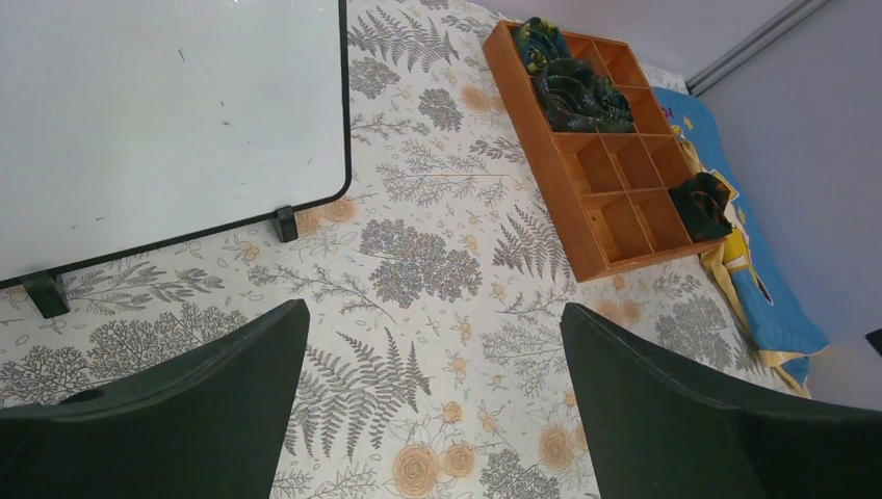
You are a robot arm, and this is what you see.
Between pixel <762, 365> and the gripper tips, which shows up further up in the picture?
the gripper tips
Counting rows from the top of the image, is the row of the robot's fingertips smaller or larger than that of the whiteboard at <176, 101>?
larger
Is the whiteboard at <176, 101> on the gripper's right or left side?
left
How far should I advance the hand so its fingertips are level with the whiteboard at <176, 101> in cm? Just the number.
16.6
